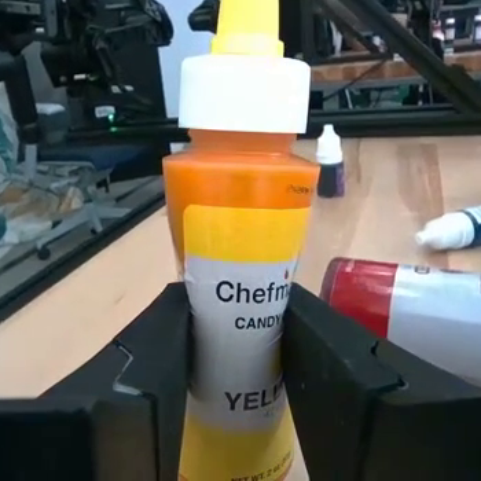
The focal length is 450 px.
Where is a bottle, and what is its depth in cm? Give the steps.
Position in the image: (238, 183)
Endpoints: (172, 233), (304, 233)
Apparent span = 304 - 172 = 132 px
True span ≈ 2.7 cm
Distance = focal length * true span / apparent span = 450 * 2.7 / 132 = 9.2 cm
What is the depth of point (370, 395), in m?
0.062
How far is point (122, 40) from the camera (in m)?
0.651
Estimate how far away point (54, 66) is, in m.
0.565
